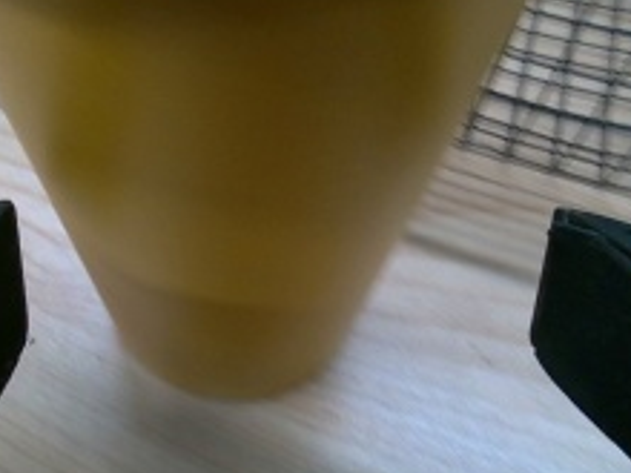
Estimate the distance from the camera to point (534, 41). 22.5 cm
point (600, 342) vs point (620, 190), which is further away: point (620, 190)
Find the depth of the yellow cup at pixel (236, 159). 6.3 cm
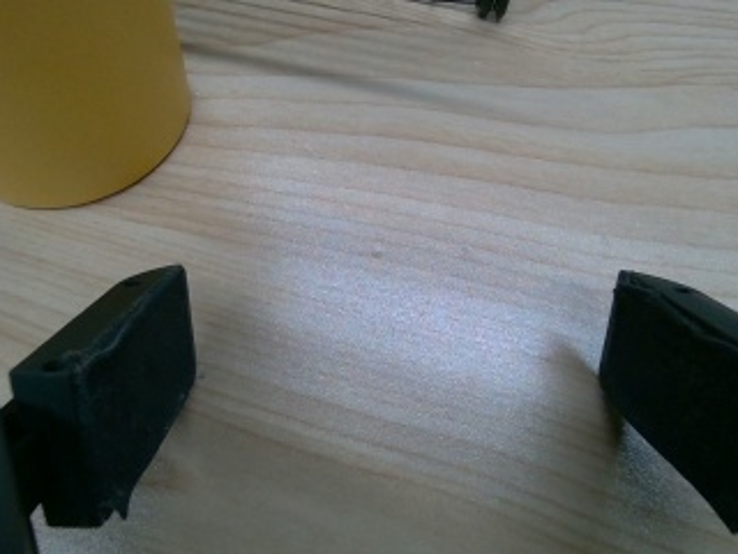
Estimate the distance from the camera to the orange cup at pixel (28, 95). 8.7 cm
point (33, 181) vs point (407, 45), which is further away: point (407, 45)
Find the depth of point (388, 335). 10.5 cm
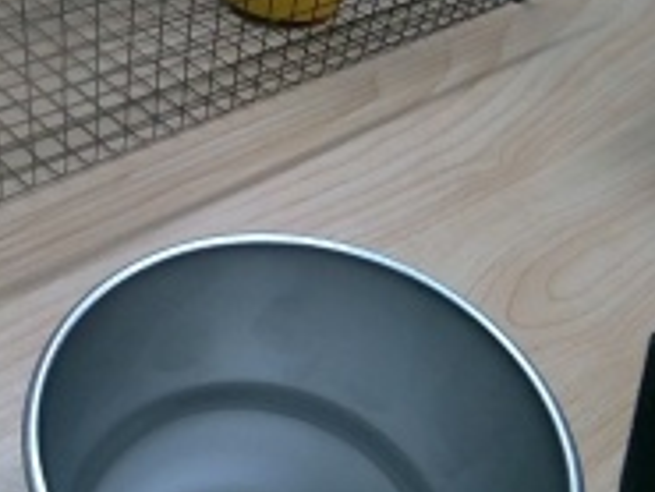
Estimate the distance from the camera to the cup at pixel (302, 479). 17.0 cm
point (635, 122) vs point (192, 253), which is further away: point (635, 122)
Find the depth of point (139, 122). 30.1 cm
